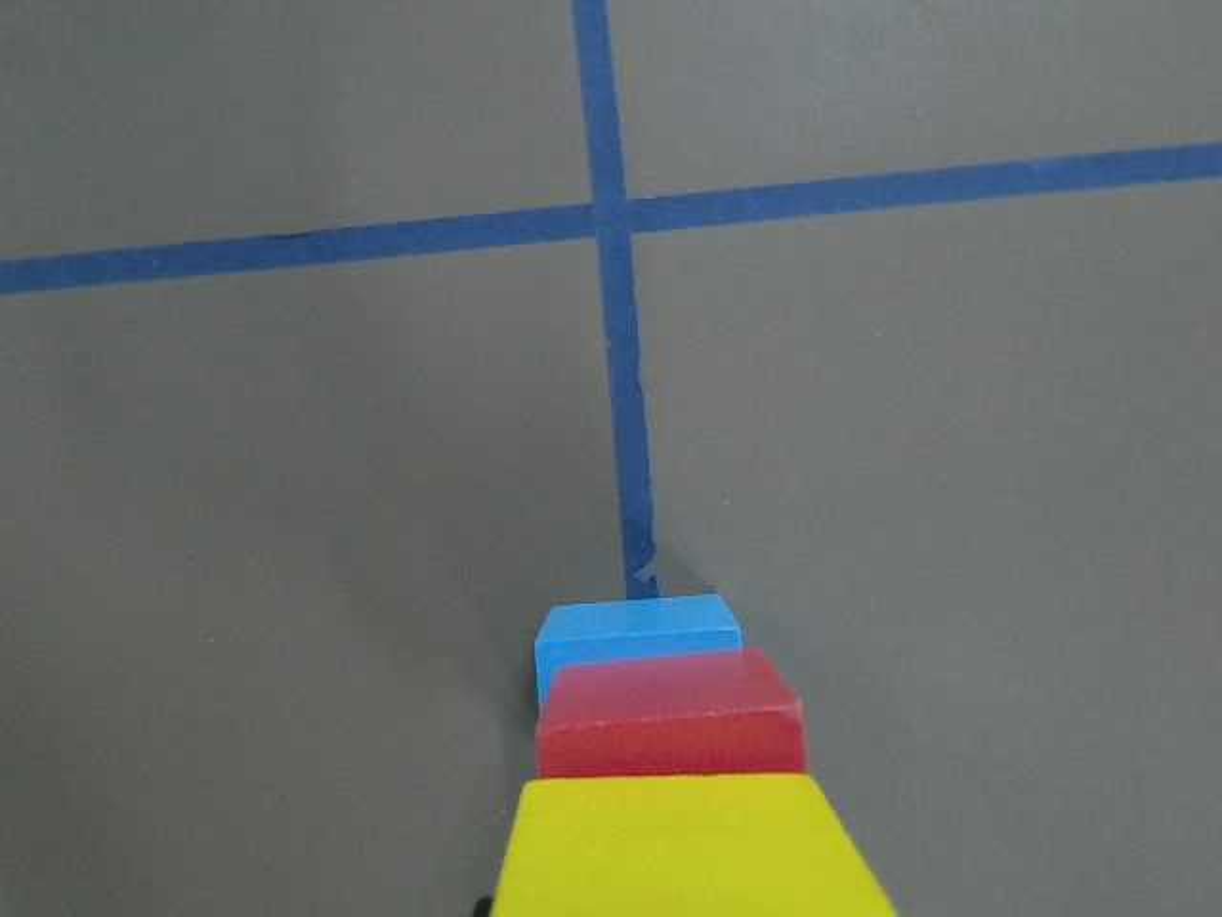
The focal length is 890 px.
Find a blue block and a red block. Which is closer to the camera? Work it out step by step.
Blue block: pixel (596, 631), depth ≈ 21.5 cm
Red block: pixel (701, 711), depth ≈ 16.7 cm
Depths: 16.7 < 21.5
Answer: red block
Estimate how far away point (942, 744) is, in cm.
25.9
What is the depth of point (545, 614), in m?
0.26
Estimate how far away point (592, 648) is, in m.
0.21
